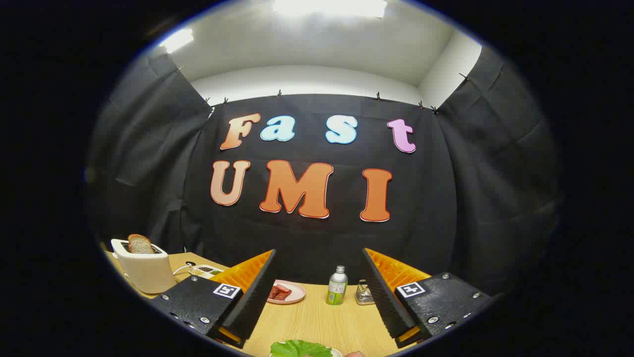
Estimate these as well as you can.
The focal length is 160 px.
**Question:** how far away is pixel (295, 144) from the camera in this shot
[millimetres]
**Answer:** Approx. 885 mm.

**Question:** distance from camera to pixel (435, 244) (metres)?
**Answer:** Approx. 0.644 m.

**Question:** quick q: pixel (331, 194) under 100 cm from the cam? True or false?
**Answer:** True.

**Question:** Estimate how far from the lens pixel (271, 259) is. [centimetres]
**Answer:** Approx. 11.7 cm.

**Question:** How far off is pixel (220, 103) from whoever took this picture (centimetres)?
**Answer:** Approx. 115.2 cm.

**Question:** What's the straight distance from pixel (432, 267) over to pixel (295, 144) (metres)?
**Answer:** Approx. 1.096 m.

